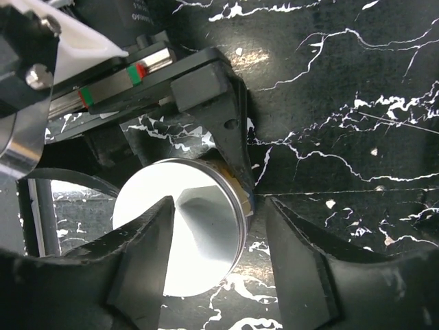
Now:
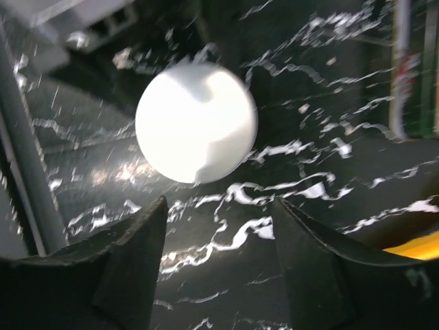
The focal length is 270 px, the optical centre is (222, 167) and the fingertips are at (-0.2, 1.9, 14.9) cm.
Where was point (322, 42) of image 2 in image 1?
[367, 126]
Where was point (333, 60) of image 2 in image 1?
[379, 150]
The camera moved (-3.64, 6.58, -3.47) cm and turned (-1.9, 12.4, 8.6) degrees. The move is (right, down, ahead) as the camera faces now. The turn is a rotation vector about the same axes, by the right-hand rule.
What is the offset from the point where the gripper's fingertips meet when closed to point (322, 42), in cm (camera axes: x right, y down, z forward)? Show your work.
Same point in image 1: (367, 126)
Lens distortion: small
With the camera's turn undone = (367, 126) rotated by (1.9, -12.4, -8.6) degrees = (292, 105)
Shift in y = 105 - 42 = 63 px
Pixels from centre = 105 - 167 = -62 px
Depth = (focal length × move down - pixels from centre × move ahead) / shift = (270 × 6.58 - (-62) × (-3.47)) / 63 = (1776.6 - 215.14) / 63 = 1561.46 / 63 = 24.8 cm
Right of the camera ≈ 9.3 cm
Down from the camera ≈ -11.7 cm
Offset = (right, down, depth) - fingertips = (9.3, -11.7, 24.8) - (-0.2, 1.9, 14.9) = (9.5, -13.6, 9.9) cm
Would closing now pinch that exact spot? no
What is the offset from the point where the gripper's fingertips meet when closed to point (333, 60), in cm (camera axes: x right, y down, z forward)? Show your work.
Same point in image 1: (379, 150)
Lens distortion: small
With the camera's turn undone = (379, 150) rotated by (1.9, -12.4, -8.6) degrees = (305, 126)
Shift in y = 126 - 60 = 66 px
Pixels from centre = 126 - 167 = -41 px
Depth = (focal length × move down - pixels from centre × move ahead) / shift = (270 × 6.58 - (-41) × (-3.47)) / 66 = (1776.6 - 142.27) / 66 = 1634.33 / 66 = 24.8 cm
Right of the camera = (x - centre x) × depth / focal length = (333 - 222) × 24.8 / 270 = 10.2 cm
Down from the camera = (y - centre y) × depth / focal length = (60 - 167) × 24.8 / 270 = -9.8 cm
Offset = (right, down, depth) - fingertips = (10.2, -9.8, 24.8) - (-0.2, 1.9, 14.9) = (10.4, -11.7, 9.9) cm
Would closing now pinch that exact spot? no
